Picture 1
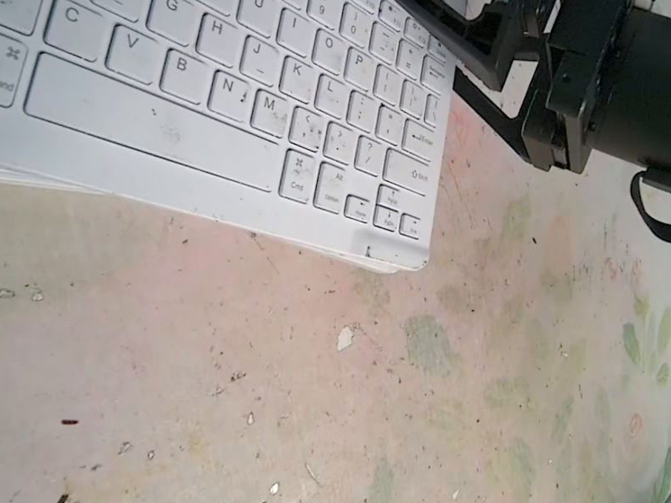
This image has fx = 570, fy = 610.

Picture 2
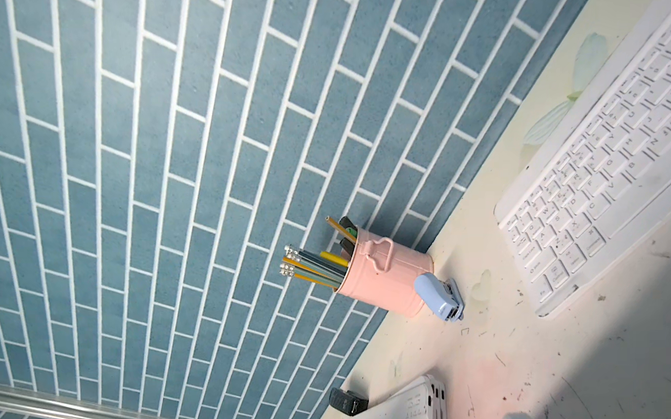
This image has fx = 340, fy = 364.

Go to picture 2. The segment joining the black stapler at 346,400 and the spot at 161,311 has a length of three hundred seventy-four millimetres.
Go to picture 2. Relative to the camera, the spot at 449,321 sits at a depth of three hundred seventy-four millimetres.
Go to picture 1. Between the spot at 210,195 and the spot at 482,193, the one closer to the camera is the spot at 210,195.
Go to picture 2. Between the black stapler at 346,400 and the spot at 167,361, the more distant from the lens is the spot at 167,361.
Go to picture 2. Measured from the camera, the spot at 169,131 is four hundred eighty-eight millimetres away.
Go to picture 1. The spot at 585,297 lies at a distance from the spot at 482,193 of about one hundred fifty-seven millimetres.
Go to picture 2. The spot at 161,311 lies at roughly six hundred fifty-four millimetres from the camera.
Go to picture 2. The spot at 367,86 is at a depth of four hundred forty-three millimetres.
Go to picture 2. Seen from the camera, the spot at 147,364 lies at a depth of seven hundred thirty-two millimetres.
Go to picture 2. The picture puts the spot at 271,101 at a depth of four hundred fifty-eight millimetres.
